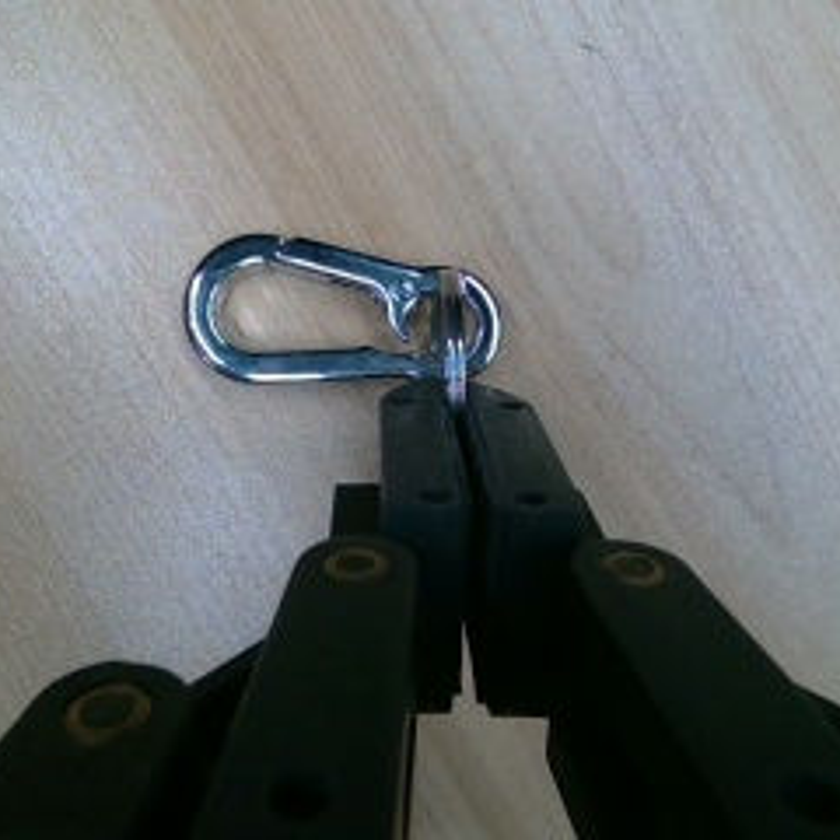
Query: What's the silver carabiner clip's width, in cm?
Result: 2.0 cm.
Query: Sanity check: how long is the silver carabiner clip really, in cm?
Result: 4.9 cm.
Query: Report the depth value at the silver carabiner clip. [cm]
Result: 11.5 cm.
